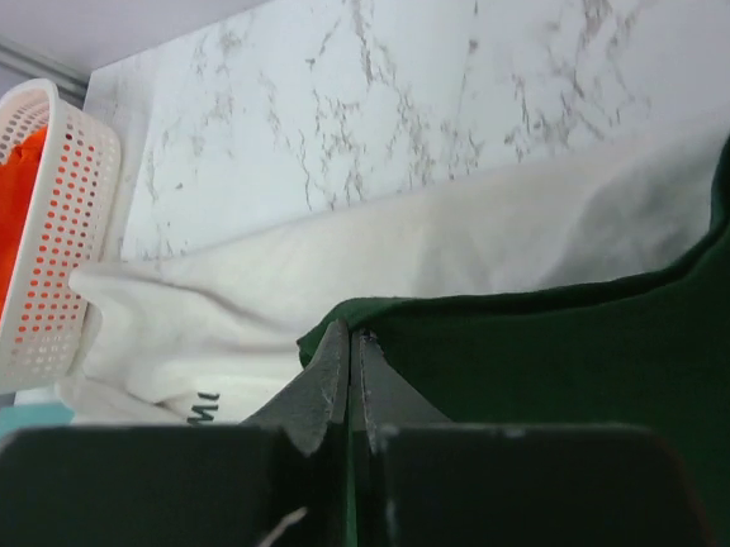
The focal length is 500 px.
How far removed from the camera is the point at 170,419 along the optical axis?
40.4cm

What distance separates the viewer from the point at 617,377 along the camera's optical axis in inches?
8.05

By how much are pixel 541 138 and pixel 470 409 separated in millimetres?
146

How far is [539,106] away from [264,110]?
237 millimetres

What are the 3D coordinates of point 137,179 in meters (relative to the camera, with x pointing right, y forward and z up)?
(-0.247, 0.531, 0.103)

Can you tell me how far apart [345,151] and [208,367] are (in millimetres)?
194

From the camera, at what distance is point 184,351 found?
1.353 feet

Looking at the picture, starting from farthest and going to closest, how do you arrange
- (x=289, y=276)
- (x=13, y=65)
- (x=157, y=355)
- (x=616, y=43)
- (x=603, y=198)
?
(x=13, y=65) → (x=157, y=355) → (x=289, y=276) → (x=616, y=43) → (x=603, y=198)

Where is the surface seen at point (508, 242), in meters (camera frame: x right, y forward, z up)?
(0.076, 0.263, 0.016)

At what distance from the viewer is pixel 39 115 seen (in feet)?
1.979

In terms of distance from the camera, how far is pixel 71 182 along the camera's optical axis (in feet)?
1.644

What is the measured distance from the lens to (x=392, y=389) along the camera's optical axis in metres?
0.094

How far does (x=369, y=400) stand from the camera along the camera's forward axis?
89 mm

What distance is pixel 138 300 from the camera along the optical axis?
447 mm

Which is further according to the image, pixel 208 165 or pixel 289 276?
pixel 208 165

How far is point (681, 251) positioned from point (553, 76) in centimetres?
11.9

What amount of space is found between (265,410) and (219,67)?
46.0cm

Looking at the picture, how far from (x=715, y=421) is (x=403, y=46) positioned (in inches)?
10.89

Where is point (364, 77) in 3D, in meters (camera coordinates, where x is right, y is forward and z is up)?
(-0.001, 0.350, 0.140)

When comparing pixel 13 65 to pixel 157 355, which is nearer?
pixel 157 355

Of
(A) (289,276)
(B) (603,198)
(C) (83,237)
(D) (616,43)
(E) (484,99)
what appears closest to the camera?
(B) (603,198)

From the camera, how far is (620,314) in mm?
206

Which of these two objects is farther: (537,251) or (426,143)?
(426,143)
